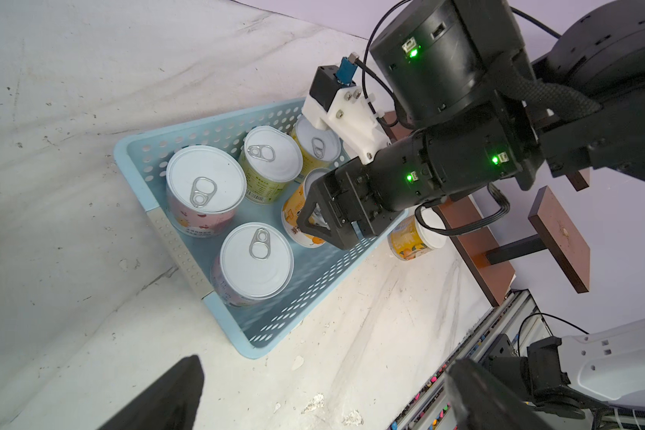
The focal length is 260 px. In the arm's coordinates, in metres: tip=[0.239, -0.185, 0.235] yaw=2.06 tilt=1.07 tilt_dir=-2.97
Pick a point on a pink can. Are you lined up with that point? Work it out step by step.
Pink can: at (205, 187)
Where the gripper would land if it went straight down: (219, 379)
Error right in the picture ≈ -0.056 m
Error up in the picture ≈ 0.158 m
Picture right, in the arm's axes = (cos(yaw), sin(yaw)) = (cos(2.06), sin(2.06)) = (-0.470, 0.883)
Picture up, in the arm's axes = (-sin(yaw), cos(yaw)) = (-0.883, -0.470)
Move = error right × picture right + error up × picture up = -0.056 × (-0.470, 0.883) + 0.158 × (-0.883, -0.470) = (-0.113, -0.124) m
New position = tip + move = (0.239, -0.185) + (-0.113, -0.124) = (0.126, -0.309) m
Distance to move = √((-0.113)² + (-0.124)²) = 0.168 m
Lined up (within 0.02 m)? 0.168 ≥ 0.02, so no
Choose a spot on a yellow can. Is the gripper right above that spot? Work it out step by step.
Yellow can: at (317, 145)
Where the gripper would land if it went straight down: (219, 379)
Error right in the picture ≈ 0.066 m
Error up in the picture ≈ 0.272 m
Picture right, in the arm's axes = (cos(yaw), sin(yaw)) = (cos(2.06), sin(2.06)) = (-0.470, 0.883)
Picture up, in the arm's axes = (-sin(yaw), cos(yaw)) = (-0.883, -0.470)
Move = error right × picture right + error up × picture up = 0.066 × (-0.470, 0.883) + 0.272 × (-0.883, -0.470) = (-0.271, -0.070) m
New position = tip + move = (0.239, -0.185) + (-0.271, -0.070) = (-0.032, -0.255) m
Distance to move = √((-0.271)² + (-0.070)²) = 0.280 m
Lined up (within 0.02 m)? 0.280 ≥ 0.02, so no
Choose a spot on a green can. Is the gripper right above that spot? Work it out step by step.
Green can: at (272, 157)
Where the gripper would land if it went straight down: (219, 379)
Error right in the picture ≈ 0.004 m
Error up in the picture ≈ 0.223 m
Picture right, in the arm's axes = (cos(yaw), sin(yaw)) = (cos(2.06), sin(2.06)) = (-0.470, 0.883)
Picture up, in the arm's axes = (-sin(yaw), cos(yaw)) = (-0.883, -0.470)
Move = error right × picture right + error up × picture up = 0.004 × (-0.470, 0.883) + 0.223 × (-0.883, -0.470) = (-0.199, -0.101) m
New position = tip + move = (0.239, -0.185) + (-0.199, -0.101) = (0.040, -0.286) m
Distance to move = √((-0.199)² + (-0.101)²) = 0.223 m
Lined up (within 0.02 m)? 0.223 ≥ 0.02, so no
